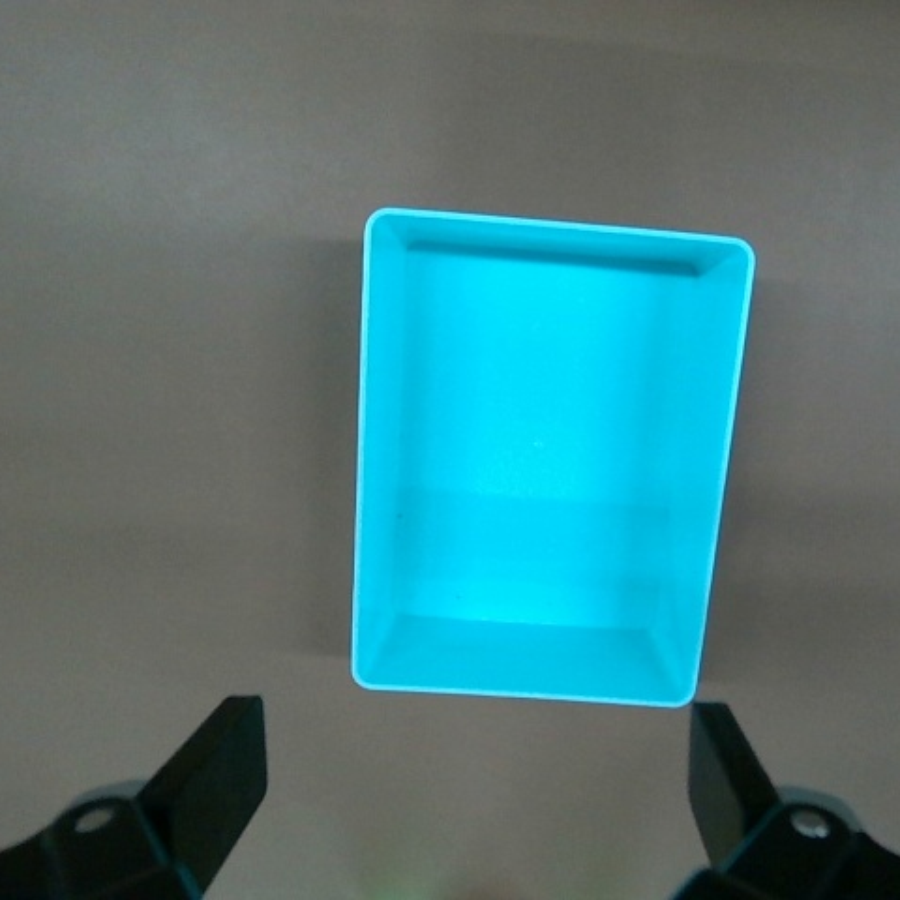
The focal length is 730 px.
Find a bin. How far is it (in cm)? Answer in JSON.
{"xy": [375, 469], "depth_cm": 50.3}
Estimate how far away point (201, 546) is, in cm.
58.4
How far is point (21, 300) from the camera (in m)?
0.543
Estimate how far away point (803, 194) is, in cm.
53.5
